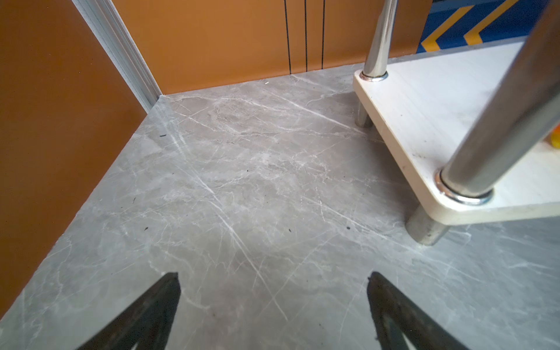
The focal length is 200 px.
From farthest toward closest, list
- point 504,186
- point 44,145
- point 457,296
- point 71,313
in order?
point 44,145, point 71,313, point 457,296, point 504,186

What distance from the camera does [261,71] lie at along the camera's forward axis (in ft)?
1.510

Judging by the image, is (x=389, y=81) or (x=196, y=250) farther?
(x=389, y=81)

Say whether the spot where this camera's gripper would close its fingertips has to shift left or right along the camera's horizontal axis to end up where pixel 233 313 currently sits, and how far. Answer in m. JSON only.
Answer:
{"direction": "left", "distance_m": 0.032}

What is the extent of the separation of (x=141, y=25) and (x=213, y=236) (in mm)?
436

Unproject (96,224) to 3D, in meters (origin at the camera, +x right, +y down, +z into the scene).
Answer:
(-0.218, 0.062, 0.242)

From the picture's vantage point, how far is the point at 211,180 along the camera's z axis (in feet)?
0.854

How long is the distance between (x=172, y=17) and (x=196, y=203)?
36.6 centimetres

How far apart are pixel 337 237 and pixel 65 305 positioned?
0.266 meters

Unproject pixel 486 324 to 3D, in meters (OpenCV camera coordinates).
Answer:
(0.145, 0.098, 0.134)

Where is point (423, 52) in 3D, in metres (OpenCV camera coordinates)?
(0.308, -0.226, 0.400)

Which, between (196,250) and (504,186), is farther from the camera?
(196,250)

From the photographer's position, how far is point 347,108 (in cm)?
31.6

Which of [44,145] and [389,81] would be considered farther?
[44,145]

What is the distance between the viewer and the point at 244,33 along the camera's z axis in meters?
0.406

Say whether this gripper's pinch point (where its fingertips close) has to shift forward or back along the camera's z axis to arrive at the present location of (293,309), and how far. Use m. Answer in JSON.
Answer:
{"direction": "forward", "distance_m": 0.062}

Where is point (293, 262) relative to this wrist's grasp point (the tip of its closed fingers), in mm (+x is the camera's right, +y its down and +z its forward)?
(19, 27, 84)

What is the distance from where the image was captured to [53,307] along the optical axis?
187mm

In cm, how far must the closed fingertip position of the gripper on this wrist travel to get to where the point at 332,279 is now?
9.4

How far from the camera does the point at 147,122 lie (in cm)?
38.5

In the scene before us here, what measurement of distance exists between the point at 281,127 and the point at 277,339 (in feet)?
0.802

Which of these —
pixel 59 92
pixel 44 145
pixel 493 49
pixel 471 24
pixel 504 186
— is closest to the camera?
pixel 504 186

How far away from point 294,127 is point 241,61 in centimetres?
24.1

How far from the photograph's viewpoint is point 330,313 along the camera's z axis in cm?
15.1

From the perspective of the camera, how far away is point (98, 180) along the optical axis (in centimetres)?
31.9

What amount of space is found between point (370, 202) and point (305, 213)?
0.067 m

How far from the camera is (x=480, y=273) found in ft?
0.497
